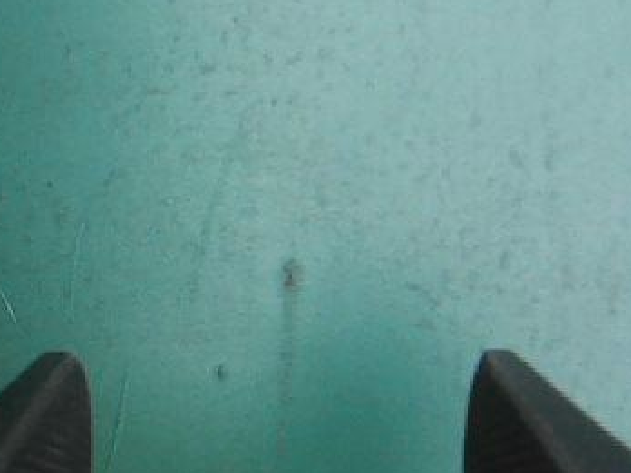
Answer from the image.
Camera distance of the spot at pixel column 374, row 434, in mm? 285 mm
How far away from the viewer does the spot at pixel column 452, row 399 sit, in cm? 28.5 cm
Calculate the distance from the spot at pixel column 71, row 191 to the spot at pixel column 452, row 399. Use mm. 142 mm
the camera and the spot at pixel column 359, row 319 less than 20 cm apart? no
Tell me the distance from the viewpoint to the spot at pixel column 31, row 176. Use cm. 30.2 cm
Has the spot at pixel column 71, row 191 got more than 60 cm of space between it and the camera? no
